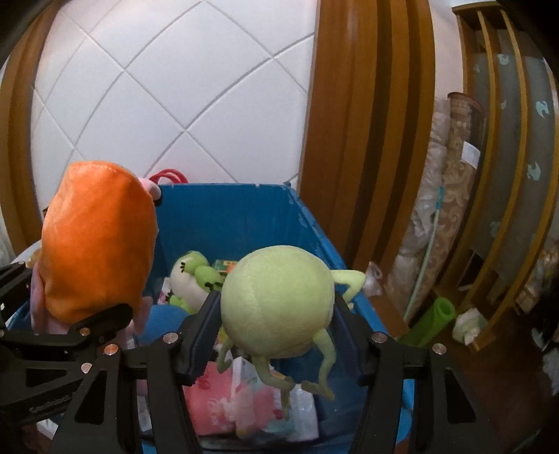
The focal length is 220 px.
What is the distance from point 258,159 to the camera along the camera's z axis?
0.751 metres

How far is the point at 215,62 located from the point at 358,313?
0.835 metres

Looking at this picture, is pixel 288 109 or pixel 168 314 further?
pixel 288 109

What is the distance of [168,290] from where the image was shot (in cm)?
53.4

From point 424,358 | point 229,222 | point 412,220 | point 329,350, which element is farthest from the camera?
point 412,220

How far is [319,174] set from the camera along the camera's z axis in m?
0.691

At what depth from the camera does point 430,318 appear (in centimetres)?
82.4

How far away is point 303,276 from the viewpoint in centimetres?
9.2

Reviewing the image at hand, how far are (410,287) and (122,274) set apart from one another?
1131mm

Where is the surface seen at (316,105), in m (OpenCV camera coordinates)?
(0.131, -0.418, 0.583)

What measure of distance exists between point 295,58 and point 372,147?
1.394ft

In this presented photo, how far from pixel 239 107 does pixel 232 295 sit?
745mm

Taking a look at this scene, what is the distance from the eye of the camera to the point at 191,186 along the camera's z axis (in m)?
0.522

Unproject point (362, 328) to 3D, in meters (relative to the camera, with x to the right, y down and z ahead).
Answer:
(0.036, 0.038, 0.079)

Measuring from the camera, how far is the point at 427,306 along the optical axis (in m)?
0.939

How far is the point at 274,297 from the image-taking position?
3.41 inches

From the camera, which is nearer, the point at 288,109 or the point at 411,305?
the point at 288,109

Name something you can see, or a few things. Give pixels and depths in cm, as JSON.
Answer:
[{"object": "round green plush ball", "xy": [276, 300], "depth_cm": 8.6}, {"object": "frog plush", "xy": [192, 279], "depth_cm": 44.5}]
